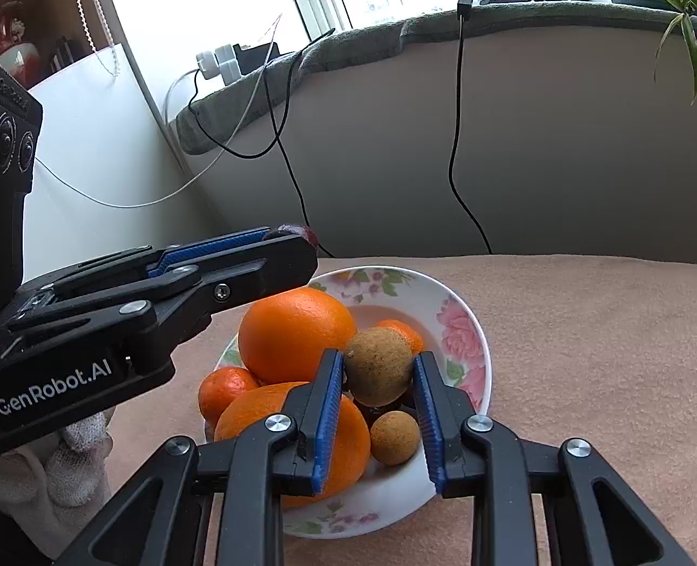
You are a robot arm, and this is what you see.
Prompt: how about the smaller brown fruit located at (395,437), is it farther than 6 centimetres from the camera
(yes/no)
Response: yes

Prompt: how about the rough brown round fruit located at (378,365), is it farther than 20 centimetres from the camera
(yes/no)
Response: no

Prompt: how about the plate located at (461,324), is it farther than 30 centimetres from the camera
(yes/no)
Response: no

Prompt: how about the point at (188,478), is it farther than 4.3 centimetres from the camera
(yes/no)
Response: yes

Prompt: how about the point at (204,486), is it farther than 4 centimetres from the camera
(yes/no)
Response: yes

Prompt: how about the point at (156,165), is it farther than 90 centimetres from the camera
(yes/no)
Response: no

